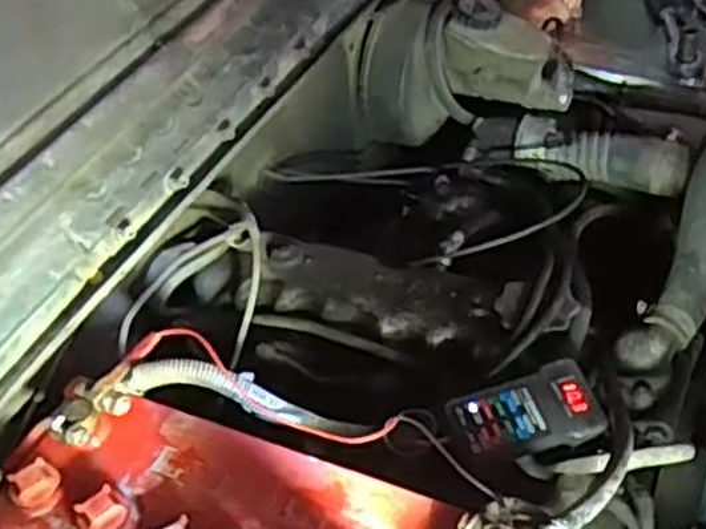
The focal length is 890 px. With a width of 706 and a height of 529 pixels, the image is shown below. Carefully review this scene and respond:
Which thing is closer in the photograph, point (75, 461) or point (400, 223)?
point (75, 461)

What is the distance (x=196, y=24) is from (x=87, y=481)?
17.25 inches

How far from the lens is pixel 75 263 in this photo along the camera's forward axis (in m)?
0.737

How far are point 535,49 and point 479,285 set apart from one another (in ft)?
1.095

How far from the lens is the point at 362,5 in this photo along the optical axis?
1.055 metres

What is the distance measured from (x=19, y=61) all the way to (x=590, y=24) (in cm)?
107.5

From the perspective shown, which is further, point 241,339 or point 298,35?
point 298,35

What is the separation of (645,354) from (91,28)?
55.8cm

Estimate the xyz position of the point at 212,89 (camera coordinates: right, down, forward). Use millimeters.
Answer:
(-134, -166, 853)

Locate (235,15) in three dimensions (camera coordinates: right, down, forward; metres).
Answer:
(-0.116, -0.247, 0.889)

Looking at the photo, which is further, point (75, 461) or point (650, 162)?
point (650, 162)

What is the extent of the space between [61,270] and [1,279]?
47mm

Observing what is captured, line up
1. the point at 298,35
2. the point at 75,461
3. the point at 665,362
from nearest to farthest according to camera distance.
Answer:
the point at 75,461 → the point at 665,362 → the point at 298,35

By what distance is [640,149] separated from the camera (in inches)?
38.71

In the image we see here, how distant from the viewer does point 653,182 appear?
988mm

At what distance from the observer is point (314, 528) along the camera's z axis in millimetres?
591

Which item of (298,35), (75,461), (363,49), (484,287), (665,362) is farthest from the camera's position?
(363,49)

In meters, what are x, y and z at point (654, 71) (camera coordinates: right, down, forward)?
(0.406, -0.260, 1.178)

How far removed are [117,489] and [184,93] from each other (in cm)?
37.4

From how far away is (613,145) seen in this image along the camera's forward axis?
99.6 cm

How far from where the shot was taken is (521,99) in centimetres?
106.7

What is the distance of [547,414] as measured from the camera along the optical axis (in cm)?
70.3

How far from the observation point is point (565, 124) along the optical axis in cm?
116.1
